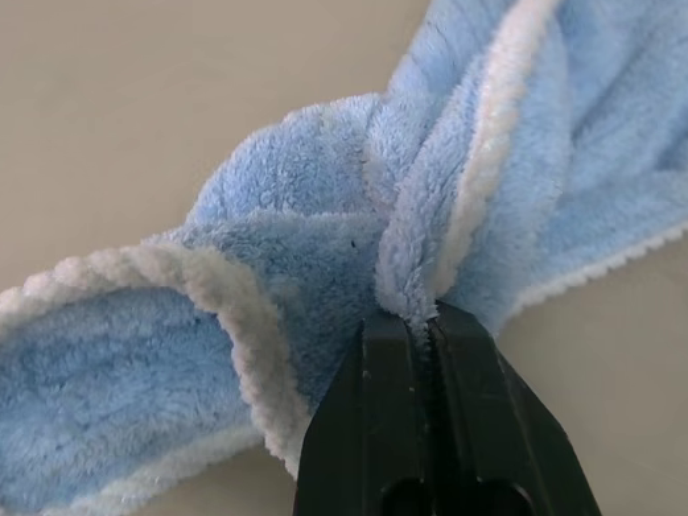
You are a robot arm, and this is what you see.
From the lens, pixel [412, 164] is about 9.9 cm away.
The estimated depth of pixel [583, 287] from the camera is 11.6 cm.
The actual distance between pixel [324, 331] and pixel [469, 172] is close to 3.8 cm.
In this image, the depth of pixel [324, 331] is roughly 9.1 cm.
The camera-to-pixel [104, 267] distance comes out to 7.7 cm.
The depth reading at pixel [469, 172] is 9.2 cm.
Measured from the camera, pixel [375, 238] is 9.7 cm away.
